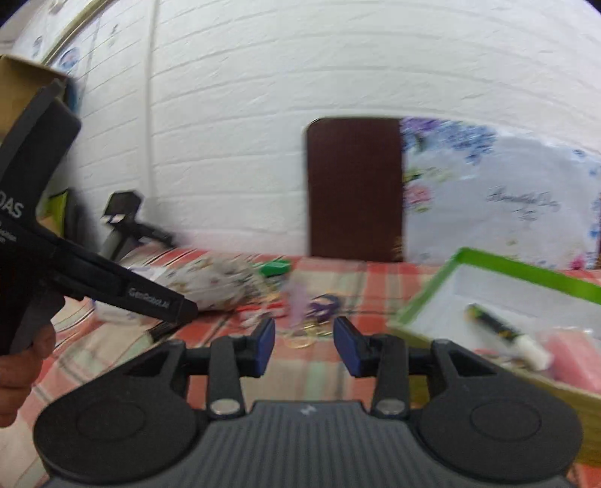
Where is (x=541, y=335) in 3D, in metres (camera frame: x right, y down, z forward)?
(0.289, 0.094, 0.247)

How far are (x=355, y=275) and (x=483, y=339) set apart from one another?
0.752 feet

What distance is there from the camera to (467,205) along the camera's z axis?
15.98 inches

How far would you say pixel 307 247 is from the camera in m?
0.526

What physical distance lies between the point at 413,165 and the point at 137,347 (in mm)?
465

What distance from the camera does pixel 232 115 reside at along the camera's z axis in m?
0.469

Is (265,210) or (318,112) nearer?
(318,112)

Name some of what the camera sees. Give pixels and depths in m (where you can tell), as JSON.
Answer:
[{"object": "floral cushion", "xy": [500, 203], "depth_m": 0.389}, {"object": "marker", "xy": [507, 334]}, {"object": "green-rimmed box", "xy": [488, 289], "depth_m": 0.299}, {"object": "pink packet", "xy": [575, 357]}]

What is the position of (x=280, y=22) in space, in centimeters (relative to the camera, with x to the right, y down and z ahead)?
(-5.3, -44.2, 38.1)

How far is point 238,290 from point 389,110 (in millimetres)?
369

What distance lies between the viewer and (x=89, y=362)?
0.743 feet

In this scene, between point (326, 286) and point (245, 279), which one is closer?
point (245, 279)

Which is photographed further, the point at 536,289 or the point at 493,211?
the point at 493,211

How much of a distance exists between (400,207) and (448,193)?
86 millimetres

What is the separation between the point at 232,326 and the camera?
311 millimetres

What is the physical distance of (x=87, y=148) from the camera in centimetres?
57.3

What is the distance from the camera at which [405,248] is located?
461 millimetres

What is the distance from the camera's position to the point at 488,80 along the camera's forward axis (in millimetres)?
339
